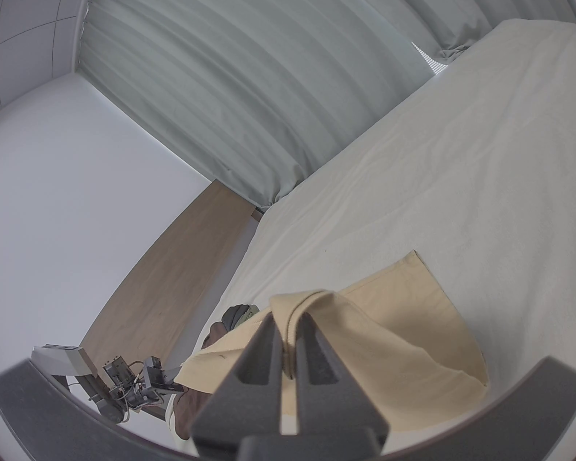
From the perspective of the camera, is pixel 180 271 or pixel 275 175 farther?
pixel 275 175

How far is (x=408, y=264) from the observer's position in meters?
0.275

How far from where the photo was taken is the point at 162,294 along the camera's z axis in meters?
0.861

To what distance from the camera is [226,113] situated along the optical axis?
3.260ft

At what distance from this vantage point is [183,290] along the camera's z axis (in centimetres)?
93.3

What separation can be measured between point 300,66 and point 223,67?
0.437 meters

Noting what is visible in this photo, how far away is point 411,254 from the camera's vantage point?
27.8 centimetres

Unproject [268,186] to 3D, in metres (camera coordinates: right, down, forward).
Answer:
(-0.138, -0.315, 1.327)

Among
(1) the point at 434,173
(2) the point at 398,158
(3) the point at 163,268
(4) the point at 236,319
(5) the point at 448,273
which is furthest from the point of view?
(3) the point at 163,268

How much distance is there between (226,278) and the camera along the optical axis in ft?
3.626

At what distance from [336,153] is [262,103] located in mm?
523

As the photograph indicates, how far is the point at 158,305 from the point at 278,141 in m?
1.132

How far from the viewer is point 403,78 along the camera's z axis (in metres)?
0.635

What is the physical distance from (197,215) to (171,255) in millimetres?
323

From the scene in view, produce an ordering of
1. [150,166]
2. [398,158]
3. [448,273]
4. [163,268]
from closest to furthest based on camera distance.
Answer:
[448,273] → [398,158] → [163,268] → [150,166]

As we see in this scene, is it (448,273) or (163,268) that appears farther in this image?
(163,268)

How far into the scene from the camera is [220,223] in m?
1.242

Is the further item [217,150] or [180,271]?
[217,150]

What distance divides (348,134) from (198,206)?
105.4 cm

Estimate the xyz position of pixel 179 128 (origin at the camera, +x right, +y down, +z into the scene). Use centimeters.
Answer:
(-79.6, -72.3, 112.6)

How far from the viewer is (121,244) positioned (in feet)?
2.797

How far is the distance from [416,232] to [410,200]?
0.090 m

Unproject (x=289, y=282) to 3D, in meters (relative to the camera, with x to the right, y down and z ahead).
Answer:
(0.004, 0.157, 0.558)
